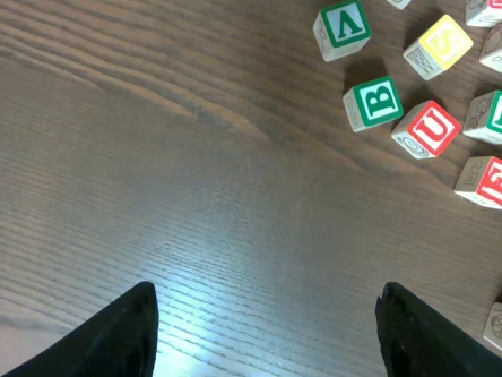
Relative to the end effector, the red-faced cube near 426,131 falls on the right.
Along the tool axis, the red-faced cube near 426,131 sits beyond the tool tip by one hundred seventy-five millimetres.
